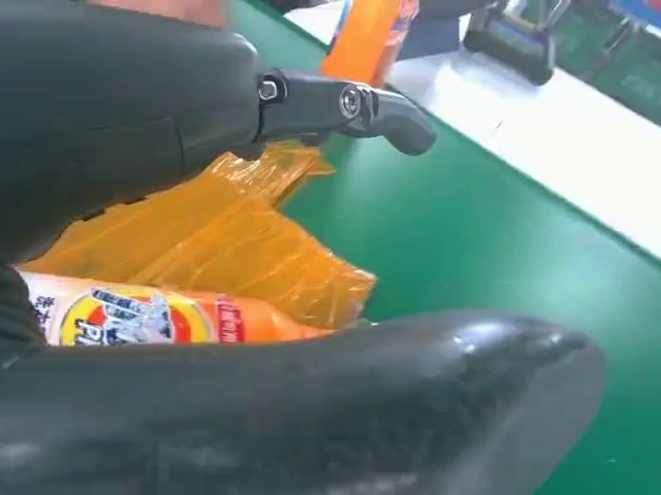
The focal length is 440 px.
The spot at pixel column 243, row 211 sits thirty-four centimetres from the camera.
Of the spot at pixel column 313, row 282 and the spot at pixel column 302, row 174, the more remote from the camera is the spot at pixel column 302, row 174.
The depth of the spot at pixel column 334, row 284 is thirty-two centimetres.
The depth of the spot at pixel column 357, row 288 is thirty-three centimetres.
